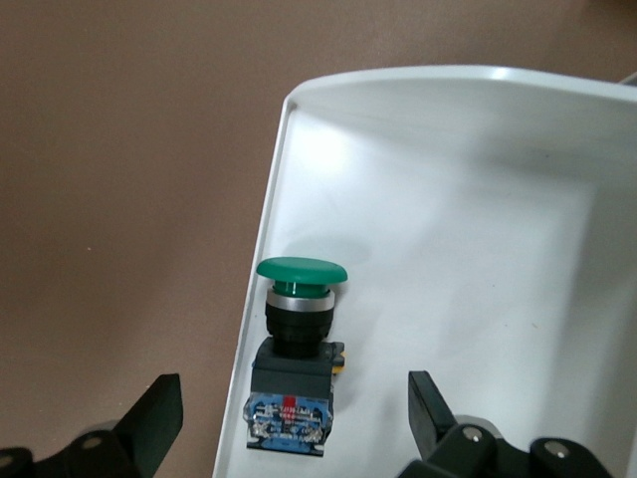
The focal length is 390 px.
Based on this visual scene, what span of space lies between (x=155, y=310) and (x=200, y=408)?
0.256ft

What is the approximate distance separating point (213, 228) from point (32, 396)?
0.188 m

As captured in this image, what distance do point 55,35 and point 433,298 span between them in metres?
0.314

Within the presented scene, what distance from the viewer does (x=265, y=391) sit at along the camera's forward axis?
0.151 metres

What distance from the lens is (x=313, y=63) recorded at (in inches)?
10.38

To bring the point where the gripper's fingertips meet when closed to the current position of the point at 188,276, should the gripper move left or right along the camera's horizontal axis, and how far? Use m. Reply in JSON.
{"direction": "left", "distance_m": 0.083}

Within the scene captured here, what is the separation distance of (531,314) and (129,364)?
26.3 centimetres

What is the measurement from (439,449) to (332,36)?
0.836 feet

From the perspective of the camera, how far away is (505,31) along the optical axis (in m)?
0.255

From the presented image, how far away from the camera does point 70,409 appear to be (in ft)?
0.927

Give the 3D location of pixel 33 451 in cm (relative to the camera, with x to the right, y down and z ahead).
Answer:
(-21.4, 15.7, 28.5)

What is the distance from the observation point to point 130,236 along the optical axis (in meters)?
0.276

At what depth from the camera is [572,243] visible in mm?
169

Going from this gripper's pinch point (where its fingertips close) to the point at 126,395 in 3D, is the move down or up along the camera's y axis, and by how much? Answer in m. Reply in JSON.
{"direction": "down", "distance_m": 0.054}

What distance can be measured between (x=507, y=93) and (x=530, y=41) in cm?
17.0

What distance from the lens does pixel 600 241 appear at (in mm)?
166

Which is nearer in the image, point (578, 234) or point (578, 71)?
point (578, 234)

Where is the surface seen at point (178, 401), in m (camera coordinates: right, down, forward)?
(-0.054, 0.062, 0.147)

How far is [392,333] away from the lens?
0.177 m

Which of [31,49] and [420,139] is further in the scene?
[31,49]

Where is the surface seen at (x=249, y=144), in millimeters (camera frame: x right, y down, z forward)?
(-50, -67, 268)

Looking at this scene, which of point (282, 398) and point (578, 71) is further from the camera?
point (578, 71)

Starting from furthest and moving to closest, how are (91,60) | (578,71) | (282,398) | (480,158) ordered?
(91,60) > (578,71) > (480,158) > (282,398)

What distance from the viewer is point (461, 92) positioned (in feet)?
0.437

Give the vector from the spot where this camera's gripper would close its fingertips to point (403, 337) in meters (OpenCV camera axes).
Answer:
(0.049, -0.015, 0.013)

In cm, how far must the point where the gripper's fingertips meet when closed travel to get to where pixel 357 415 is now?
4.0

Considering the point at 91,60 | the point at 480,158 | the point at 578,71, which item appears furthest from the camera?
the point at 91,60
